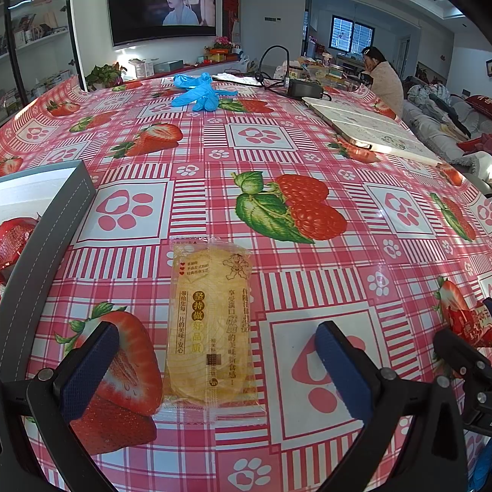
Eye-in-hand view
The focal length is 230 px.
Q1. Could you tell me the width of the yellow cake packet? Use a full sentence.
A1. The yellow cake packet is approximately 1.6in in width.

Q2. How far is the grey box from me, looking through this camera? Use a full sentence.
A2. The camera is separated from the grey box by 4.5in.

